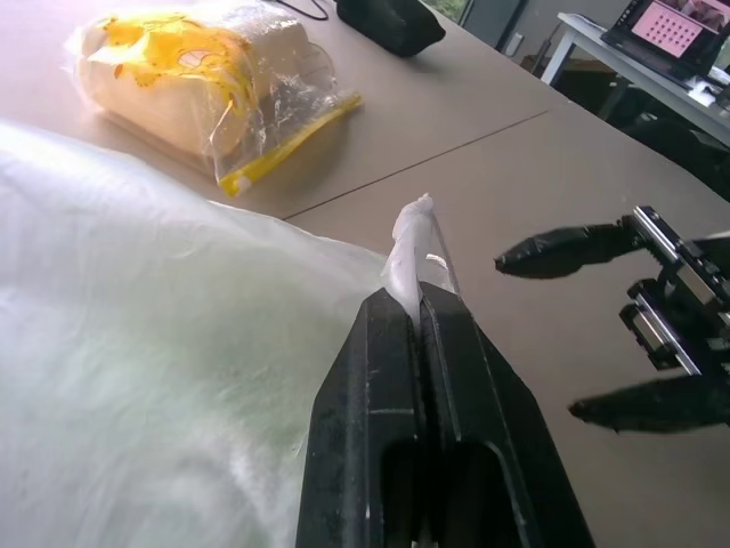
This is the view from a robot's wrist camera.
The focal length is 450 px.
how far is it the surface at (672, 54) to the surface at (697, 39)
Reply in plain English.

Straight-line distance, the surface at (672, 54) to the surface at (697, 39): 6 cm.

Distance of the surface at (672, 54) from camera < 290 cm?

yes

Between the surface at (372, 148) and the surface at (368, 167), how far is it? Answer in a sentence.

The surface at (368, 167) and the surface at (372, 148) sit about 3 cm from each other.

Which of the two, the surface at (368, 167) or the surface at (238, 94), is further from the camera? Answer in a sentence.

When the surface at (368, 167) and the surface at (238, 94) are compared by camera distance, the farther is the surface at (368, 167).

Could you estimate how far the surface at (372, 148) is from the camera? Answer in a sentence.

In camera coordinates, the surface at (372, 148) has a depth of 37 cm.

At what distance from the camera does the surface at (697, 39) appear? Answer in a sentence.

Measured from the camera, the surface at (697, 39) is 114 cm away.

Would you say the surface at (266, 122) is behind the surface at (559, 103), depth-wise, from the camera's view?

no

